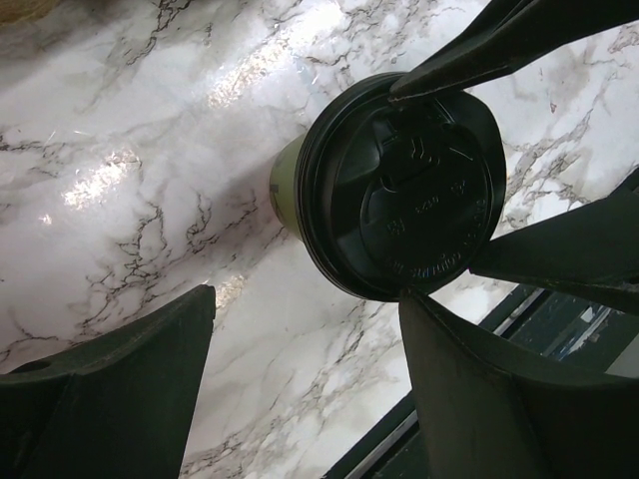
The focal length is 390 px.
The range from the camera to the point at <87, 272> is 8.4 inches.
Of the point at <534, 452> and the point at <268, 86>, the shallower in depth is the point at <534, 452>.
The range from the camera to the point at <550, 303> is 14.2 inches.
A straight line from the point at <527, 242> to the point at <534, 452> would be 4.3 inches long.
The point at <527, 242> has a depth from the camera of 6.0 inches.
